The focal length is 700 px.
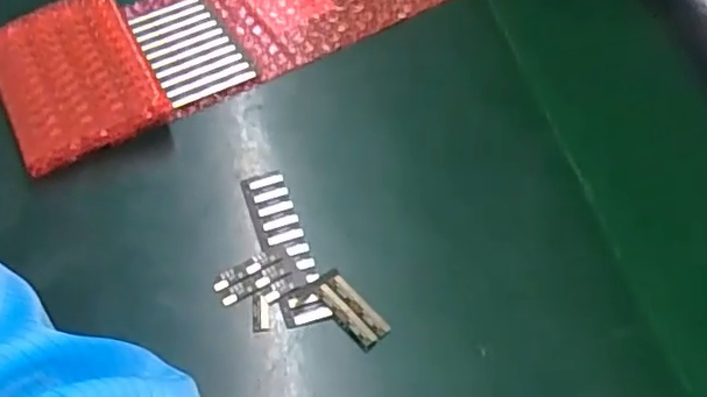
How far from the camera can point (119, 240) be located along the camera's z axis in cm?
37.6

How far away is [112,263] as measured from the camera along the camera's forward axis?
14.41 inches

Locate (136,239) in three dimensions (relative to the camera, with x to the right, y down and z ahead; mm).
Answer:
(-120, 23, 377)

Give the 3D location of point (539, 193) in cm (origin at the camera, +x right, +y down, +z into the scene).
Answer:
(10.3, -0.2, 41.7)

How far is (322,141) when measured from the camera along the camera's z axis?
42.7 cm

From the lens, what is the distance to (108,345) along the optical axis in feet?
0.959

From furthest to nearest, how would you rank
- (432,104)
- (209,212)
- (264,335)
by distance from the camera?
(432,104), (209,212), (264,335)

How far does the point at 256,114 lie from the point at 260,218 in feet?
0.265

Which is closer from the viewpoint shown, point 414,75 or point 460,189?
point 460,189

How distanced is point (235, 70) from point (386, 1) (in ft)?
0.398

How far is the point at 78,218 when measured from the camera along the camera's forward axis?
0.383m

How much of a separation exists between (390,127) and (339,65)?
0.065 m

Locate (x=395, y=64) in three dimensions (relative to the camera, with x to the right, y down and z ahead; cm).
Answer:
(2.7, -8.9, 48.0)

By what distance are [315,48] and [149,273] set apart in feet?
0.651

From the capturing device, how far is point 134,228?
1.252 ft

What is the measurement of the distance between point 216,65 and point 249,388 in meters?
0.229

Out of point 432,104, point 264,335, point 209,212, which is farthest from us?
point 432,104

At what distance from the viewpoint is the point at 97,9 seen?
17.69 inches

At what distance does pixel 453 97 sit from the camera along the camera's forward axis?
0.462 metres

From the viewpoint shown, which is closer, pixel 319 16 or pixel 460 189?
pixel 460 189

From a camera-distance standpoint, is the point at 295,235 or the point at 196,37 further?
the point at 196,37

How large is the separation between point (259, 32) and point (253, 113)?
7.5cm

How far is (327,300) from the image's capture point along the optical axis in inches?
14.26
